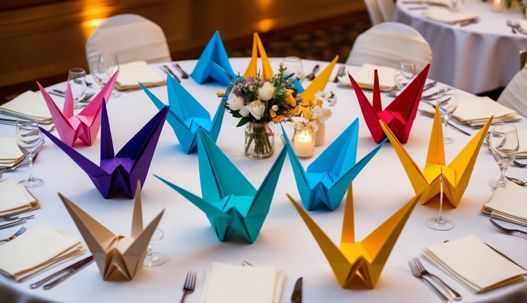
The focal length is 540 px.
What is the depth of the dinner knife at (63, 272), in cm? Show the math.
Edges: (32, 288), (93, 258)
Physical size across the line of sight ≈ 18.1 cm
Size in pixels = √((93 - 32)² + (288 - 258)²) = 68 px
Distance from the camera = focal length × physical size / size in pixels = 540 × 18.1 / 68 = 143.7 cm
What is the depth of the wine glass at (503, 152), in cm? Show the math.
Edges: (502, 122), (504, 186)
Physical size across the line of sight ≈ 21.6 cm
Size in pixels = √((504 - 502)² + (186 - 122)²) = 64 px
Distance from the camera = focal length × physical size / size in pixels = 540 × 21.6 / 64 = 182.2 cm
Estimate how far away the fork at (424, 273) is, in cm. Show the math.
Edges: (411, 259), (458, 300)
Physical size across the line of sight ≈ 16.6 cm
Size in pixels = √((458 - 411)² + (300 - 259)²) = 62 px
Distance from the camera = focal length × physical size / size in pixels = 540 × 16.6 / 62 = 144.6 cm
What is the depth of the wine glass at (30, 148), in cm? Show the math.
Edges: (29, 121), (29, 188)
Physical size across the line of sight ≈ 22.2 cm
Size in pixels = 188 - 121 = 67 px
Distance from the camera = focal length × physical size / size in pixels = 540 × 22.2 / 67 = 178.9 cm
